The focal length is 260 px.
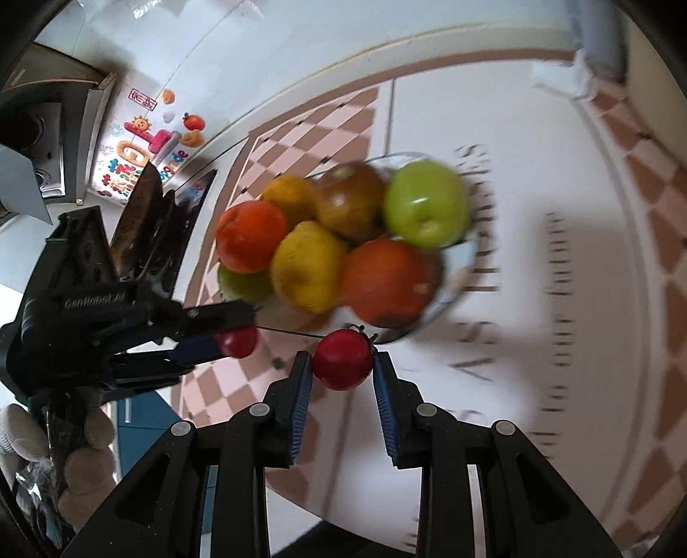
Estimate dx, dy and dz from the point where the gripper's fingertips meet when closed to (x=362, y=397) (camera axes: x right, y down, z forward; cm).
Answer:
(1.4, 4.4, 6.1)

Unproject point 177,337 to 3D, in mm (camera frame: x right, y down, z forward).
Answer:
(-102, 28, 140)

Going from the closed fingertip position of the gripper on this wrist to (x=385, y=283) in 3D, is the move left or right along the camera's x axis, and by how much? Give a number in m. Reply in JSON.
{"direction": "right", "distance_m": 0.023}

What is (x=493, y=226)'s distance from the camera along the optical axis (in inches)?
6.70

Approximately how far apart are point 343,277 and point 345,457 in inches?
5.55

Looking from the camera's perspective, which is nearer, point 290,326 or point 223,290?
point 290,326

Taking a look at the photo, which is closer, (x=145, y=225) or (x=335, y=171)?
(x=335, y=171)

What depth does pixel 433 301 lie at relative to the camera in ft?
0.52

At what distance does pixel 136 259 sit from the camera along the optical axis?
1.435 ft

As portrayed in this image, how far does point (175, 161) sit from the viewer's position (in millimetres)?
583

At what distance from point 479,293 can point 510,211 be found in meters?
0.07

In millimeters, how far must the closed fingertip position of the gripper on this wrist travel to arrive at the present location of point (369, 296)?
41

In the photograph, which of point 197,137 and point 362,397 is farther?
point 197,137

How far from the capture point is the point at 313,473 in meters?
0.19

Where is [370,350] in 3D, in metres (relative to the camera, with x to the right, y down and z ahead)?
(0.013, 0.027, 0.117)

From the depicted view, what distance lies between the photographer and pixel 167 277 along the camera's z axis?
18.81 inches

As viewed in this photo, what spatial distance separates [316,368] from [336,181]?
12.7 cm

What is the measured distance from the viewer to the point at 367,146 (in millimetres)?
265

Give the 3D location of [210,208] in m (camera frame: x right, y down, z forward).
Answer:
(-0.254, -0.161, 0.453)

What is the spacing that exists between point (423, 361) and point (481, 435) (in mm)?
109

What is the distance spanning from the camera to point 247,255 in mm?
191

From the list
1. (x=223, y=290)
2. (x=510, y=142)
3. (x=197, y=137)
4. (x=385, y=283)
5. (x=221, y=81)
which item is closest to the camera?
(x=385, y=283)

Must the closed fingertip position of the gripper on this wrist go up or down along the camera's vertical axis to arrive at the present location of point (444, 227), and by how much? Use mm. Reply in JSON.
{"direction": "up", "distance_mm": 72}

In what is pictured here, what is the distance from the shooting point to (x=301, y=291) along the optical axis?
0.574 ft

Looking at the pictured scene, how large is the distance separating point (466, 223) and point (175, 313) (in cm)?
18.0

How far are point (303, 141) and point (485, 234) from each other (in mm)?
291

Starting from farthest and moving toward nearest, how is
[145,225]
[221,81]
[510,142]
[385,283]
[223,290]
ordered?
[145,225] → [221,81] → [223,290] → [510,142] → [385,283]
